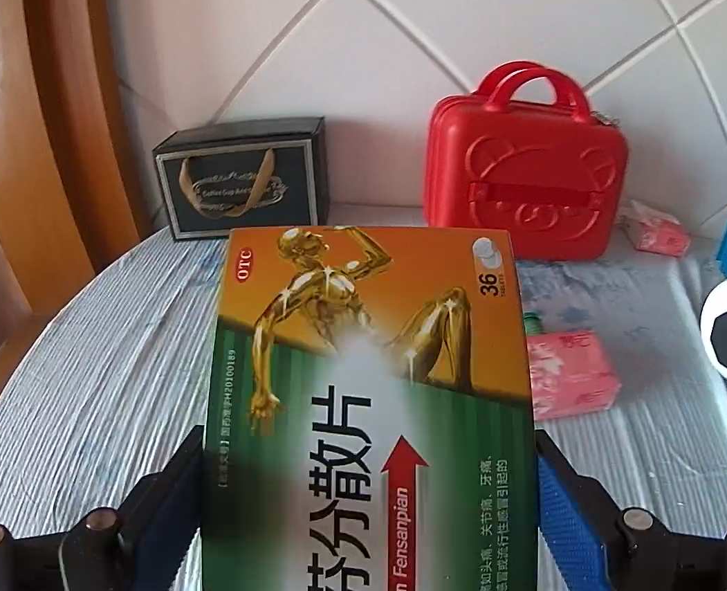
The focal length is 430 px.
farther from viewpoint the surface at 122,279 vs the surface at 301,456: The surface at 122,279
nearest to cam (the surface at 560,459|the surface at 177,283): The surface at 560,459
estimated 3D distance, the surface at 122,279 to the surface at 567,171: 71.0 centimetres
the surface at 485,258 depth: 11.7 centimetres
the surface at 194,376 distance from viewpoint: 46.9 centimetres
